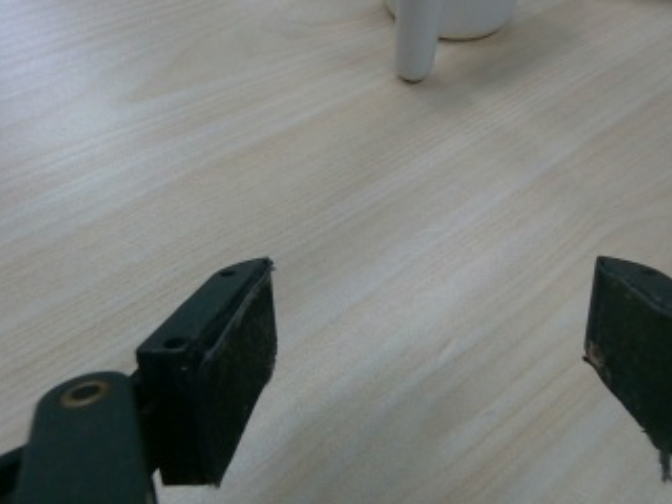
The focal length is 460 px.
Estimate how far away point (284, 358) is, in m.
0.14
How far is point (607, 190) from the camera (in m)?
0.18
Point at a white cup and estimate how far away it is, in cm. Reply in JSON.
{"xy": [423, 22], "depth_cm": 18.6}
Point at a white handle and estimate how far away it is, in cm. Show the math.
Pixel: (414, 68)
Edge pixels: (397, 40), (435, 40)
Apparent size = 435 - 397 = 38 px
True size: about 1.6 cm
Distance = focal length * true size / apparent size = 460 * 1.6 / 38 = 19.4 cm
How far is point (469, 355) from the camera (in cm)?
14.0
